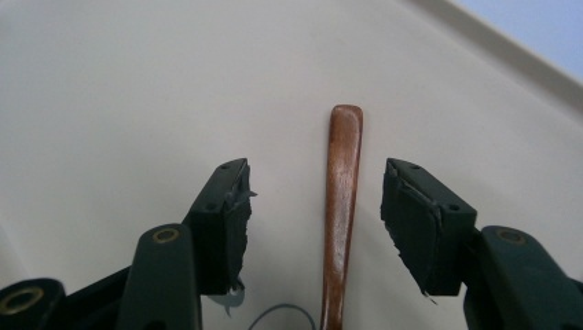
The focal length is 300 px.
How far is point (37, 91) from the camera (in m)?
0.191
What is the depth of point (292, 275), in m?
0.140
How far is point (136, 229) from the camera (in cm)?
15.7
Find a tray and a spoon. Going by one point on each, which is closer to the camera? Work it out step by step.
Tray: at (138, 88), depth ~ 18.0 cm
Spoon: at (341, 206), depth ~ 14.5 cm
Compare the depths: 14.5 < 18.0
Closer to the camera: spoon
